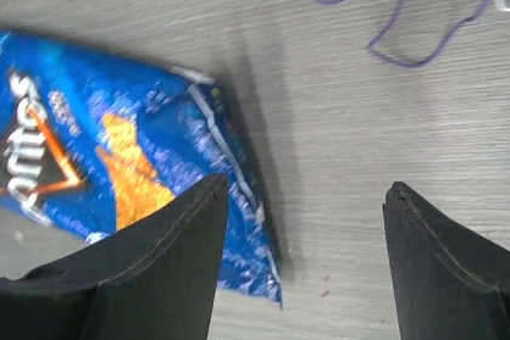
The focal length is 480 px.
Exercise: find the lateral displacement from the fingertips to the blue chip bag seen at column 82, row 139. That's 171 millimetres left.
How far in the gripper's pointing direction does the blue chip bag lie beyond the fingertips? That'd be 142 millimetres.
